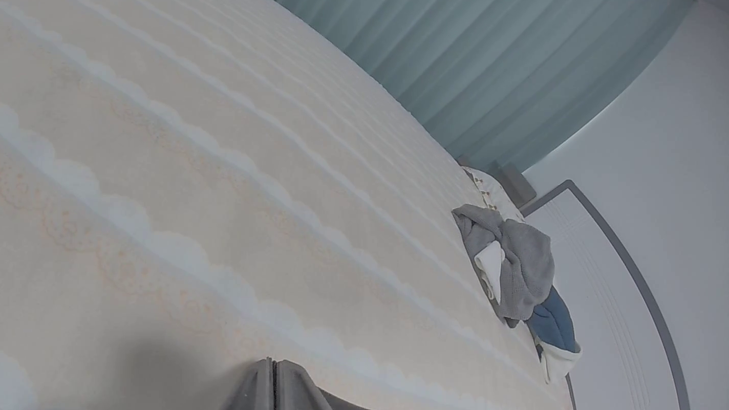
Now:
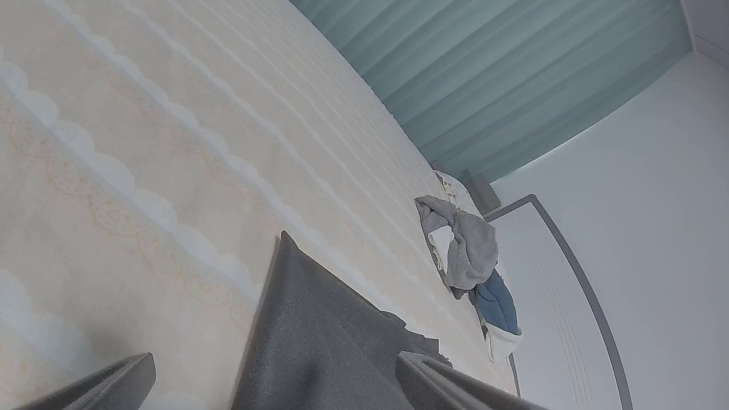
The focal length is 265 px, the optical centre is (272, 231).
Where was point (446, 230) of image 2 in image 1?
[495, 247]
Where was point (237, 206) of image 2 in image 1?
[161, 335]
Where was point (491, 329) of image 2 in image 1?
[546, 349]
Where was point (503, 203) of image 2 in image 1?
[539, 194]
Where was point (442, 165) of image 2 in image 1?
[469, 159]
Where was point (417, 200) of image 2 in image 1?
[455, 213]
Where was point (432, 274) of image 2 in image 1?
[484, 309]
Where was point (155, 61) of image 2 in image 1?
[52, 96]
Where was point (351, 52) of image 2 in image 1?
[356, 52]
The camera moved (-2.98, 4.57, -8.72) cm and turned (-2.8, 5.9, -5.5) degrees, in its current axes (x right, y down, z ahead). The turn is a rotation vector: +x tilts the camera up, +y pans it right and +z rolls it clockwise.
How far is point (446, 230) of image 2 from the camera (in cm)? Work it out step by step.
In image 1: (495, 247)
Lens distortion: too large to triangulate
Estimated depth: about 48.4 cm
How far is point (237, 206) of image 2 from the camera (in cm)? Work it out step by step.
In image 1: (161, 335)
Lens distortion: too large to triangulate
Estimated depth: about 17.3 cm
